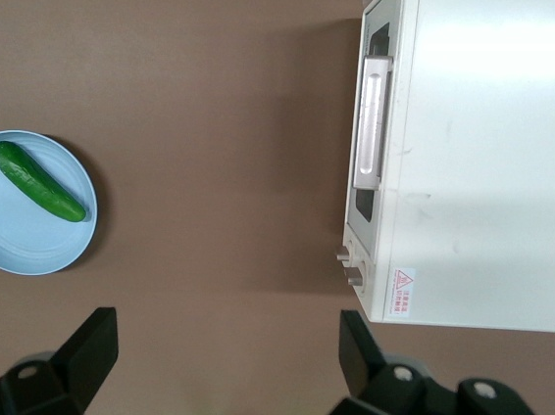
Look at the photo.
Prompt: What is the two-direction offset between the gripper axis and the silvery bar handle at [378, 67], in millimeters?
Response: 124 mm to the right; 136 mm up

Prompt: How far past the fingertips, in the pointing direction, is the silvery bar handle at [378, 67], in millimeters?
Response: approximately 233 mm

